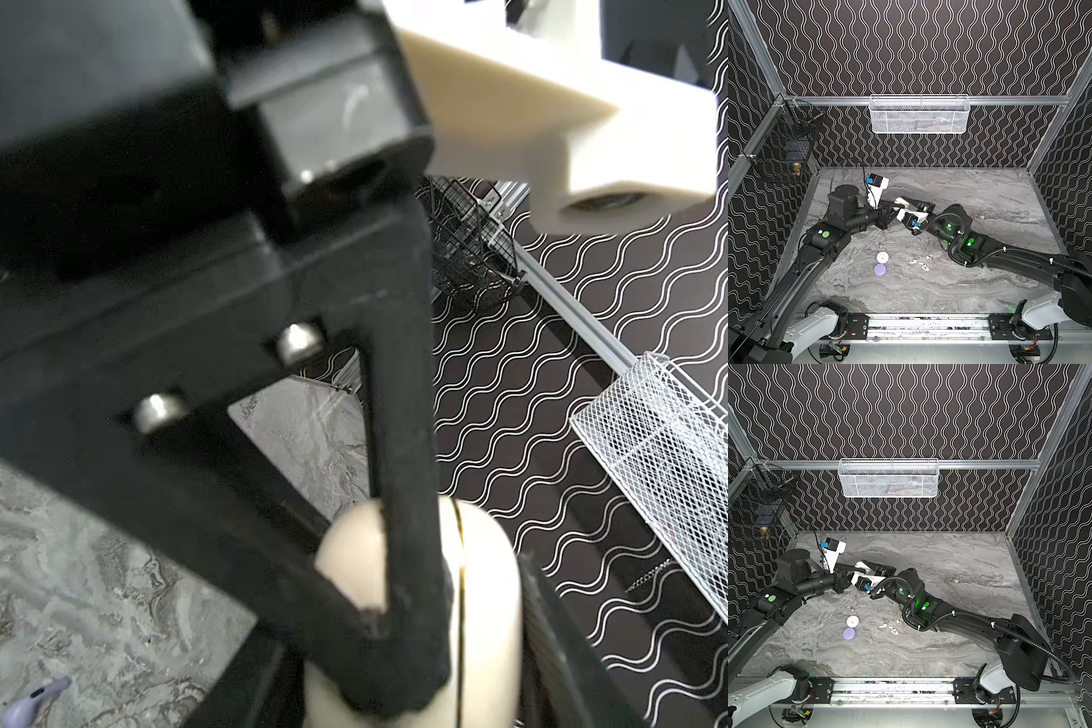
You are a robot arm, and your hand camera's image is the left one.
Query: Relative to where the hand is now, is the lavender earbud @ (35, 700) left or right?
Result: Left.
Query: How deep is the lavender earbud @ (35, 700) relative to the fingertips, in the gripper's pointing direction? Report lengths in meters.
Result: Approx. 0.074 meters.
